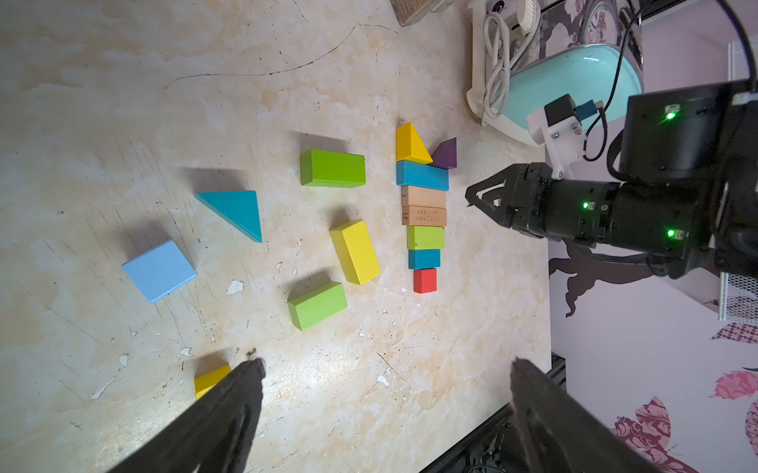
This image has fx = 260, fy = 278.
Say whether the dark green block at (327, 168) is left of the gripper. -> Yes
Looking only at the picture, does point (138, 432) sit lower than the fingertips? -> Yes
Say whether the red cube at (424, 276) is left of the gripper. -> No
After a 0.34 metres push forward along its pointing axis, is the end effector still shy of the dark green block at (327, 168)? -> No
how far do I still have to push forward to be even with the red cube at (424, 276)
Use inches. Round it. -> 9
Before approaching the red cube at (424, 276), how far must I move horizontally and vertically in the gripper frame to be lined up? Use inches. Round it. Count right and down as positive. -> (2, 5)
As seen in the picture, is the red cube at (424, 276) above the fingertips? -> Yes
